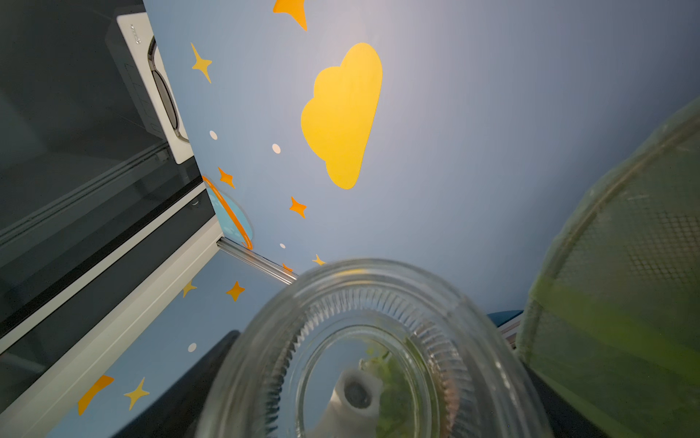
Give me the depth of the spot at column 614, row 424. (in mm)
approximately 146 mm
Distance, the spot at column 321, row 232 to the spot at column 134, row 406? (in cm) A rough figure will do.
approximately 60 cm
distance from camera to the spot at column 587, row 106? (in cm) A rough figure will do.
approximately 28 cm
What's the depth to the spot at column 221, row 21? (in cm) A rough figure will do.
approximately 41 cm
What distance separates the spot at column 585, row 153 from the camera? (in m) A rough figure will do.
approximately 0.31 m
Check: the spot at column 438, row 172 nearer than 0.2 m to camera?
no
